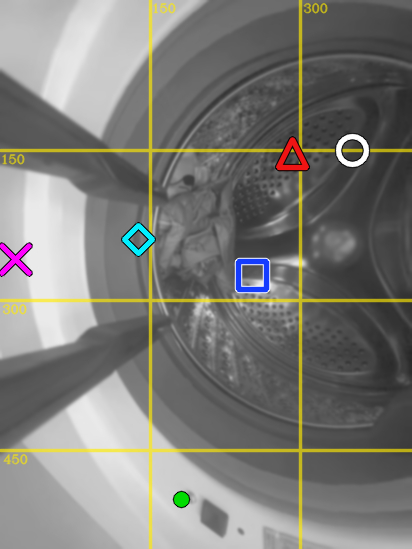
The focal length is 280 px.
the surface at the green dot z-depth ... 23 cm.
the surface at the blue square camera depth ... 53 cm.
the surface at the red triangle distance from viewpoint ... 50 cm.
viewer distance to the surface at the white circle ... 45 cm.
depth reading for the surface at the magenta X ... 31 cm.
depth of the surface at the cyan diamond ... 29 cm.
